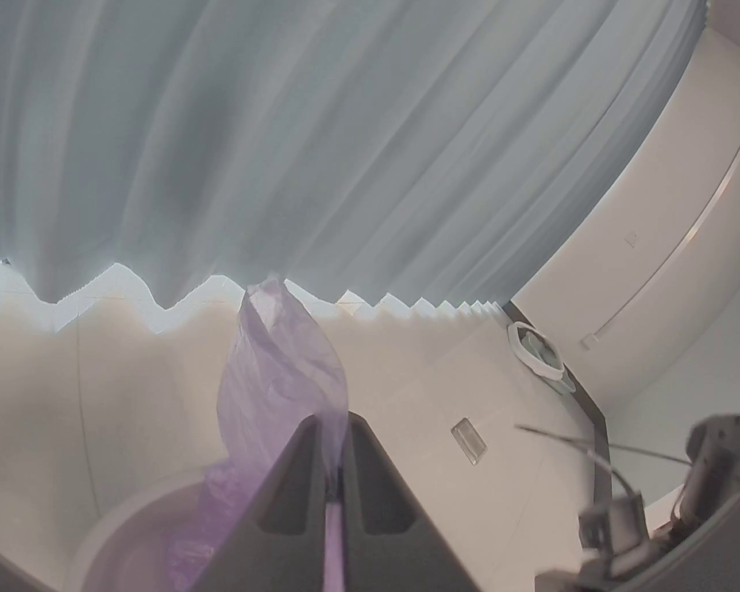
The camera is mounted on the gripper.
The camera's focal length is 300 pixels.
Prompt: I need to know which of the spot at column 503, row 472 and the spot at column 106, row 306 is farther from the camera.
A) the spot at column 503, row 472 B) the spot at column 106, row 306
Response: A

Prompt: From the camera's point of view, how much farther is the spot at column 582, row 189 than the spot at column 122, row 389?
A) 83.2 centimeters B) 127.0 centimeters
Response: A

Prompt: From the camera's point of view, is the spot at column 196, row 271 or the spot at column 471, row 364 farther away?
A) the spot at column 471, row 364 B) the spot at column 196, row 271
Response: A

